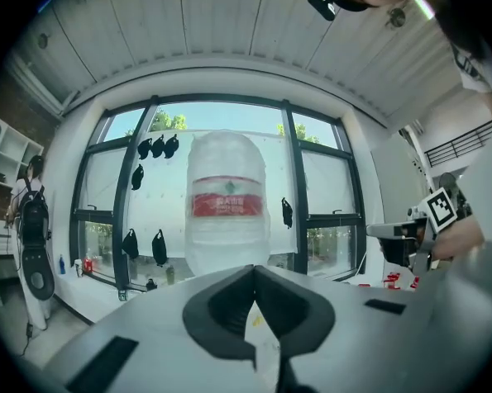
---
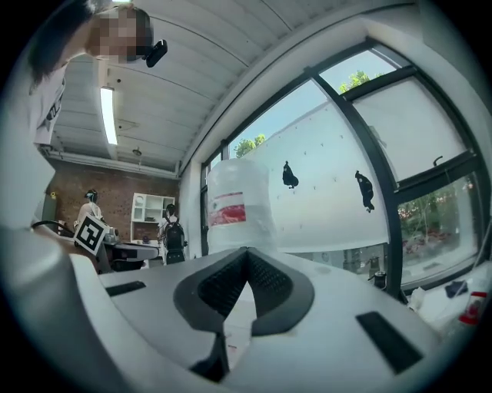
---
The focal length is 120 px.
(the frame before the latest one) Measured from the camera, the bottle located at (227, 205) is 30 centimeters away.
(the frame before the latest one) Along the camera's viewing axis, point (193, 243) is 29 centimeters out.
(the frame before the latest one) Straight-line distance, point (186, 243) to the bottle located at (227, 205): 16 centimeters.
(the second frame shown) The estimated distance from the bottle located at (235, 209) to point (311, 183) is 82 centimeters.
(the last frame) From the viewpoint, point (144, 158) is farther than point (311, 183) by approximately 173 centimeters.
